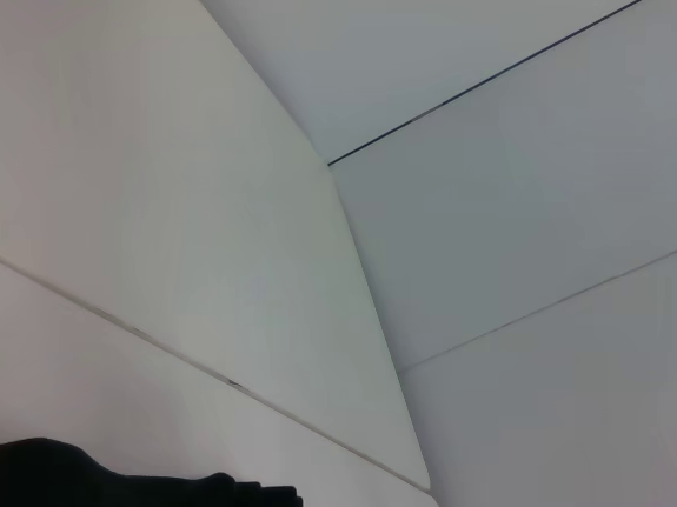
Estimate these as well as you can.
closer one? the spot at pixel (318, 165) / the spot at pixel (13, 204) The spot at pixel (13, 204)
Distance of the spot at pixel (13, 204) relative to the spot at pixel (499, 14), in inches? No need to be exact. 34 inches
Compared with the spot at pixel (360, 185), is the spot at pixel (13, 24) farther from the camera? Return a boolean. False
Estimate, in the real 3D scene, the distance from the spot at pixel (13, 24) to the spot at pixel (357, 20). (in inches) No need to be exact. 25 inches
